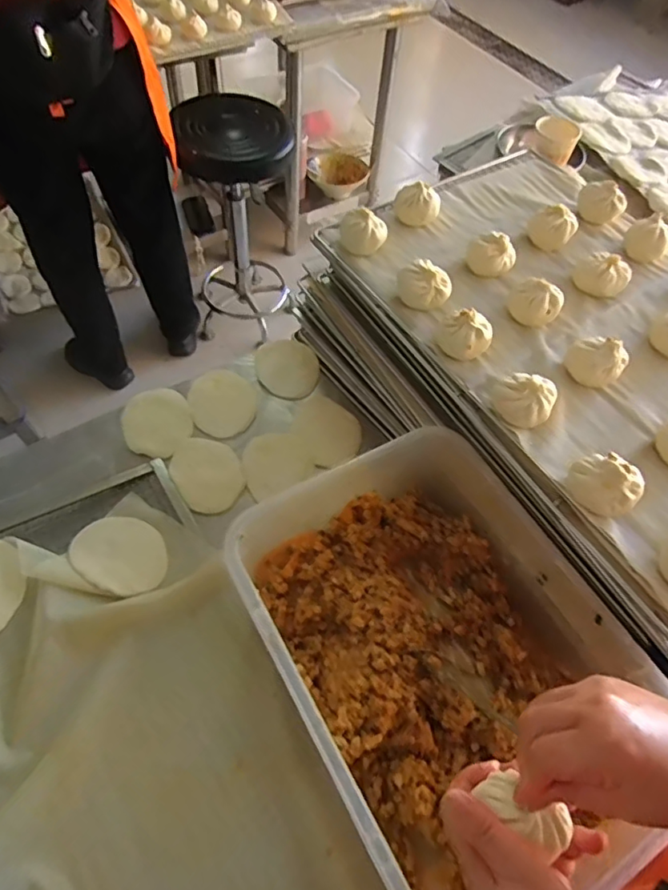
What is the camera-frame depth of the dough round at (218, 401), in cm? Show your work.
Edge pixels: (187, 401), (258, 401)
Actual size parallel to the image plane ~ 9.5 cm
Size in the image = 258 - 187 = 71 px
Focal length ~ 540 px
Distance from the camera = focal length * actual size / size in the image = 540 * 9.5 / 71 = 72.3 cm
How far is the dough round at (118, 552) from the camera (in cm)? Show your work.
Edge pixels: (67, 558), (168, 558)
Actual size parallel to the image plane ~ 11.0 cm
Size in the image = 168 - 67 = 101 px
Distance from the camera = focal length * actual size / size in the image = 540 * 11.0 / 101 = 58.8 cm
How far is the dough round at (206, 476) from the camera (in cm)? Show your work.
Edge pixels: (206, 439), (206, 515)
Actual size parallel to the image plane ~ 9.5 cm
Size in the image = 515 - 439 = 76 px
Distance from the camera = focal length * actual size / size in the image = 540 * 9.5 / 76 = 67.5 cm
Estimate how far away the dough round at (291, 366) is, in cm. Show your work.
Edge pixels: (254, 370), (319, 370)
Actual size parallel to the image plane ~ 9.2 cm
Size in the image = 319 - 254 = 65 px
Distance from the camera = focal length * actual size / size in the image = 540 * 9.2 / 65 = 76.4 cm
